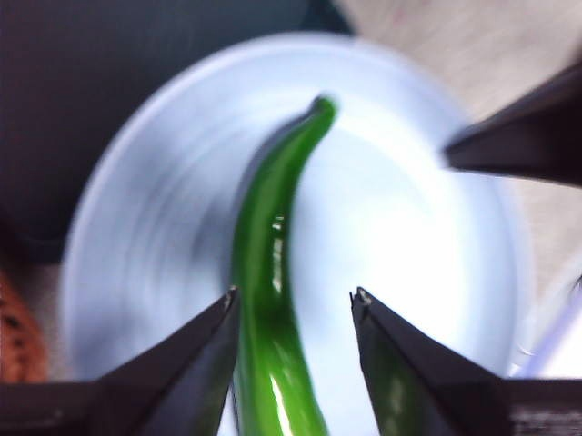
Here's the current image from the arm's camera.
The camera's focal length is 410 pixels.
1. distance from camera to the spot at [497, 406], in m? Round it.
roughly 0.06 m
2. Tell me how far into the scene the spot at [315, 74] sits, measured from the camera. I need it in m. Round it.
roughly 0.24 m
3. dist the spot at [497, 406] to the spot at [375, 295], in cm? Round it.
roughly 18 cm
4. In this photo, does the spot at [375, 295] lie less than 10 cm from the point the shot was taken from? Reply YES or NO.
NO
